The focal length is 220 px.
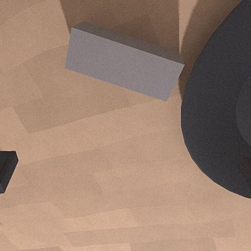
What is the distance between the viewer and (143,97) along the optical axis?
230mm

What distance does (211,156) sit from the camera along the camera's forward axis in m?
0.244

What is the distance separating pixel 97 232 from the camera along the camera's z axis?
369 mm

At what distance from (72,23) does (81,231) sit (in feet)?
1.078

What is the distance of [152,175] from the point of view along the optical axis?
0.941ft

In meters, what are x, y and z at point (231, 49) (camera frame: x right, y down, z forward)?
(0.085, -0.061, 0.187)

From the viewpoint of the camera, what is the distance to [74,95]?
236mm

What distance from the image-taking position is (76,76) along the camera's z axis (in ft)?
0.734

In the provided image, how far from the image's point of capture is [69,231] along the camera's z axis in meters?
0.378

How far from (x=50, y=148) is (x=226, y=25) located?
22.9cm

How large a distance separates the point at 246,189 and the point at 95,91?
0.203 m

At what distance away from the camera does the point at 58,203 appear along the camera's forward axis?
33.9cm

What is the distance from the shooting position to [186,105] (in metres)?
0.211

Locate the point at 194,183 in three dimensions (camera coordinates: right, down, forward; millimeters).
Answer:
(87, 74, 287)

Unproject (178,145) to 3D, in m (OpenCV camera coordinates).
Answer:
(0.060, 0.023, 0.258)
